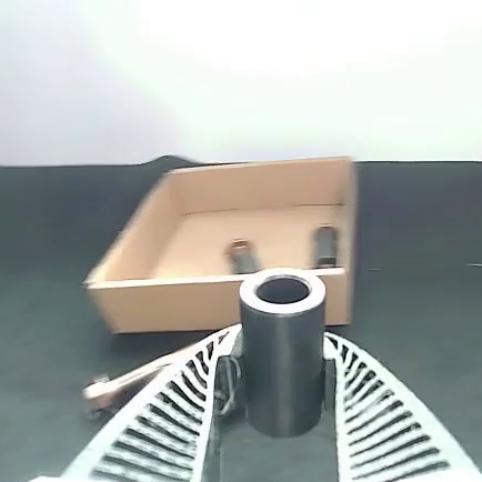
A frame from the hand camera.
The black sleeve is roughly 1.9 cm across.
The black sleeve appears at a camera distance of 11.6 cm.
The length of the black sleeve is about 4.2 cm.
